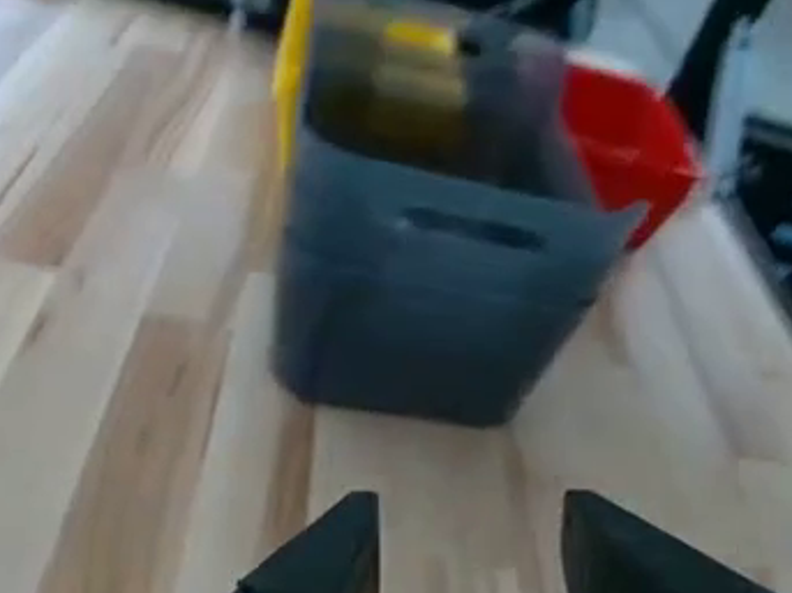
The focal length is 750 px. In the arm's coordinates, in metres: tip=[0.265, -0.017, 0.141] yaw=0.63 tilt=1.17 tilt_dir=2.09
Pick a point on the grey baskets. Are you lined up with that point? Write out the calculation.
Grey baskets: at (430, 312)
Spot straight below the gripper: below the picture
Offset right in the picture: about 0.023 m
Offset up in the picture: about 0.183 m
Picture right, in the arm's axes = (cos(yaw), sin(yaw)) = (cos(0.63), sin(0.63)) = (0.808, 0.589)
Picture up, in the arm's axes = (-sin(yaw), cos(yaw)) = (-0.589, 0.808)
Move = offset right * picture right + offset up * picture up = 0.023 * (0.808, 0.589) + 0.183 * (-0.589, 0.808) = (-0.089, 0.161) m
New position = tip + move = (0.265, -0.017) + (-0.089, 0.161) = (0.176, 0.144) m
Length of the move = sqrt((-0.089)^2 + 0.161^2) = 0.184 m
Lined up (within 0.02 m)? 0.184 >= 0.02, so no
